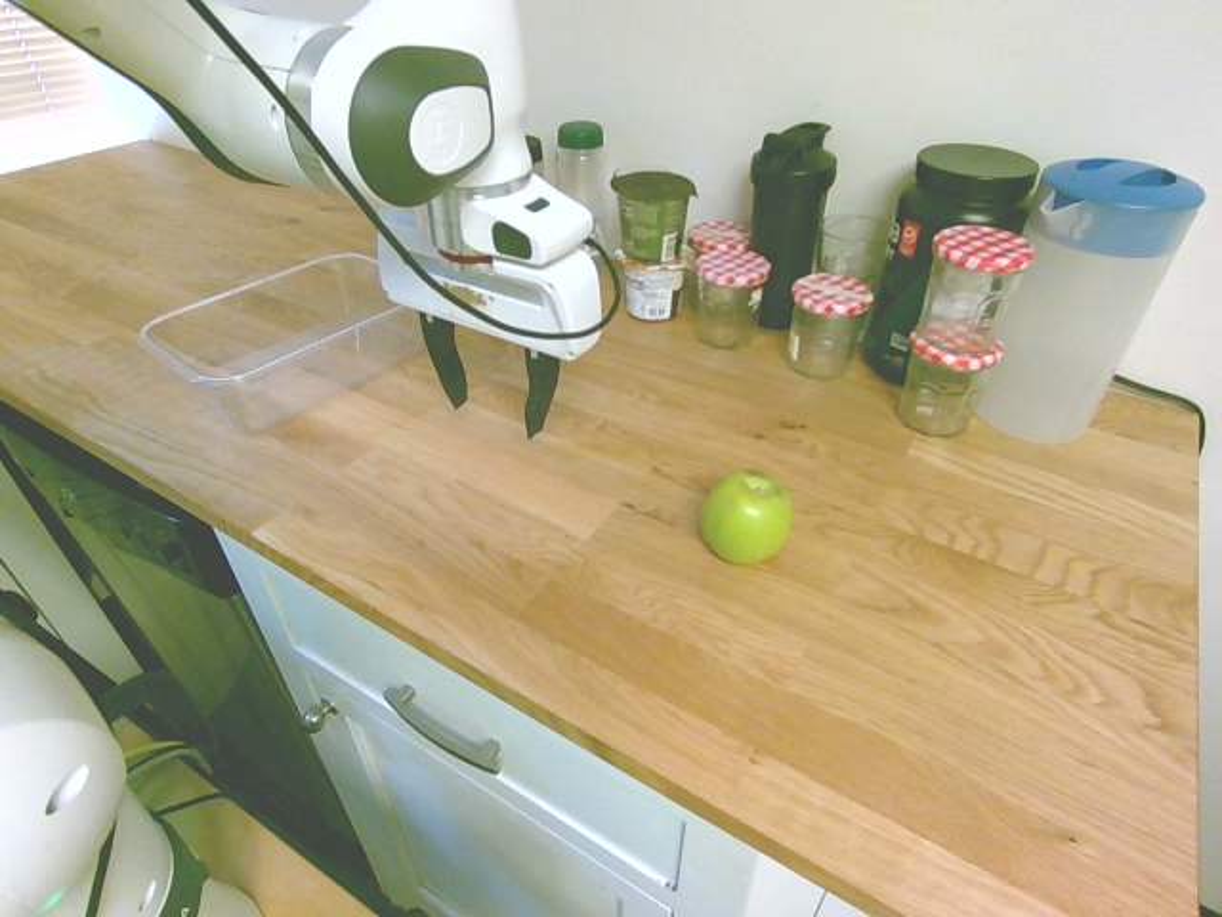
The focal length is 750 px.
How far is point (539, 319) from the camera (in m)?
0.559
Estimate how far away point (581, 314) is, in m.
0.545
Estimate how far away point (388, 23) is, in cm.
41.2
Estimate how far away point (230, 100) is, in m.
0.427
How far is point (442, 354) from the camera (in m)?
0.651
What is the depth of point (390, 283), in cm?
62.5
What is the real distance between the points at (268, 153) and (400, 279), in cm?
18.5
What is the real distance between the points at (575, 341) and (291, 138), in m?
0.222
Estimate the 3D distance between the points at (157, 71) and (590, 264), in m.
0.279
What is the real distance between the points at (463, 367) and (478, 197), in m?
0.194
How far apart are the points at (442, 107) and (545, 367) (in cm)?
22.5
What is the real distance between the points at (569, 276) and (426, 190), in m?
0.129
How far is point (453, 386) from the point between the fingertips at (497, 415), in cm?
4.6
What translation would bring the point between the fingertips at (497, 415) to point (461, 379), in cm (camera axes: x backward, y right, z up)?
-0.2, -3.3, 3.3
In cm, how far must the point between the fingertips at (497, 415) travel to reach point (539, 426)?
5.0
